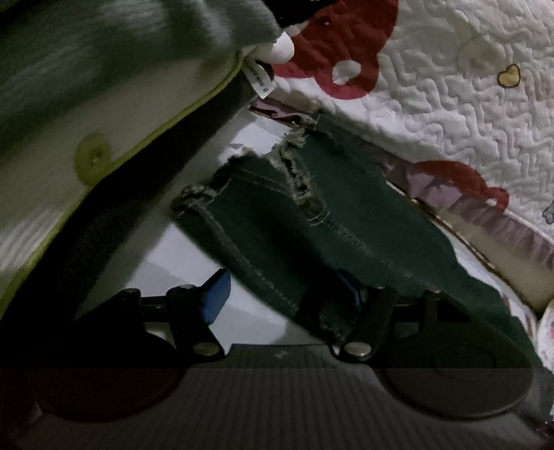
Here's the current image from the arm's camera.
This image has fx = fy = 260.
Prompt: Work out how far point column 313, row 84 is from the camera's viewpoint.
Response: Roughly 28.1 cm.

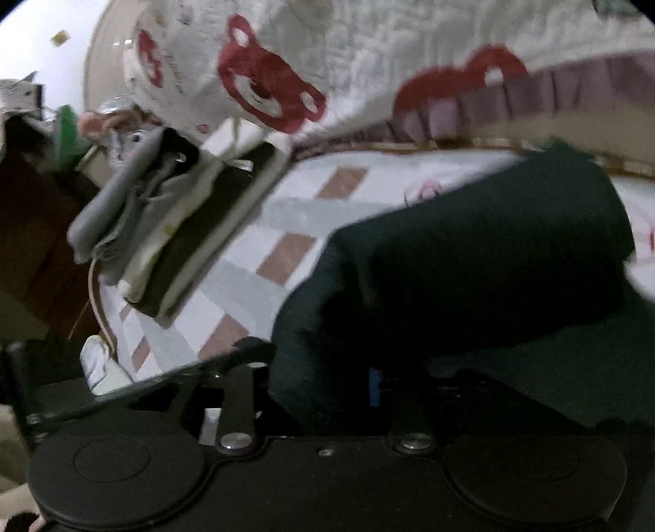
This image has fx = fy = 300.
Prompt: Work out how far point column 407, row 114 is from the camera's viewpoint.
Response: Roughly 33.6 cm.

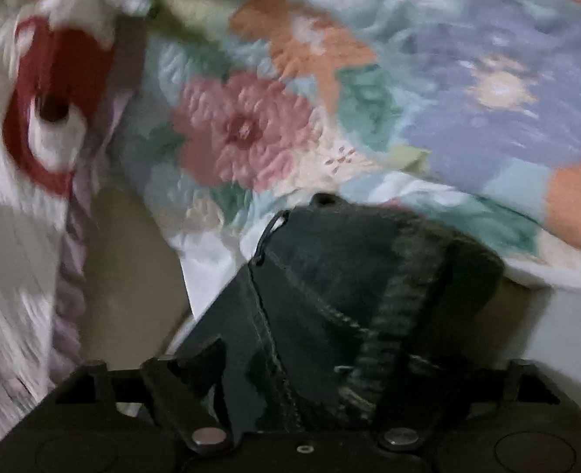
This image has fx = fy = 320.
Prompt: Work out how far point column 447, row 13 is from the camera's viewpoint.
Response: Roughly 16.1 cm.

